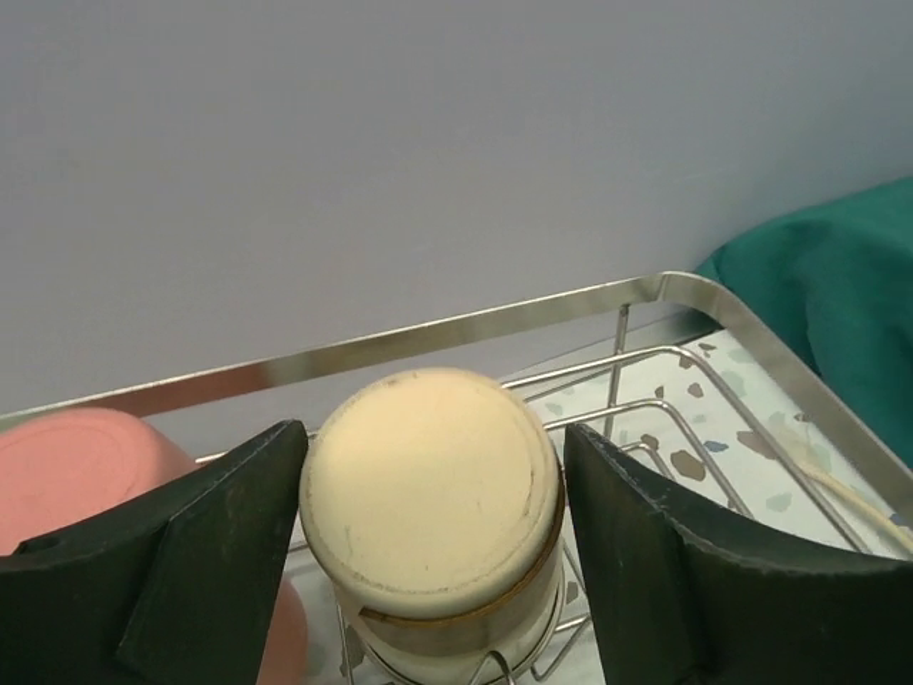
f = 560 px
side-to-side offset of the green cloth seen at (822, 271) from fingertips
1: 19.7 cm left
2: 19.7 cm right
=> 2
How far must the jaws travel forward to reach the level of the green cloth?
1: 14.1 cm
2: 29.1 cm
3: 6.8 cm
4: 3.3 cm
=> 1
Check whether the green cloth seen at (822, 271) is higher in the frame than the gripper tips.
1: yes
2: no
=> 1
